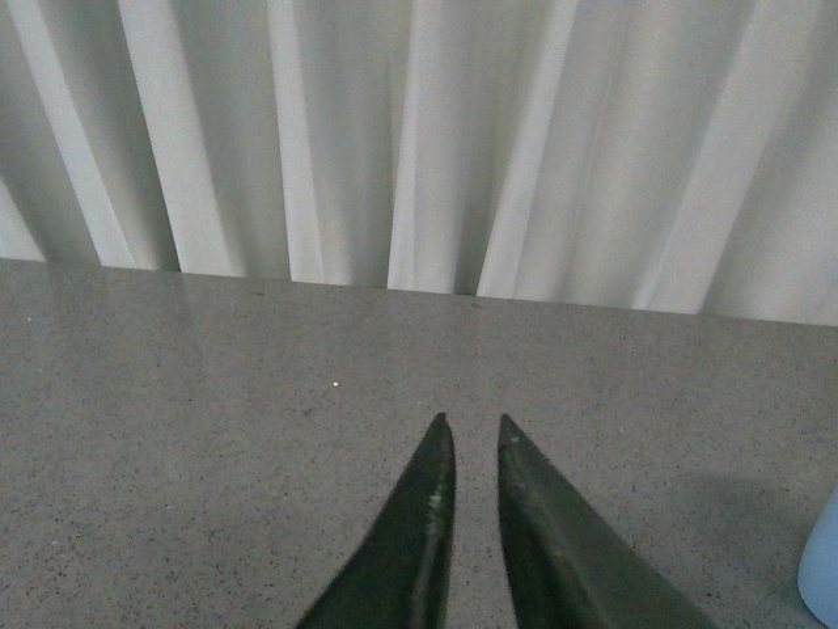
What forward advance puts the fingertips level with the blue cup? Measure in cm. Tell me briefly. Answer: Around 13.0 cm to go.
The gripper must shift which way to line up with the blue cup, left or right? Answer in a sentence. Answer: For the blue cup, it's right.
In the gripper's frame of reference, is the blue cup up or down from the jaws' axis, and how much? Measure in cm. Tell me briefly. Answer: Roughly 23.3 cm down.
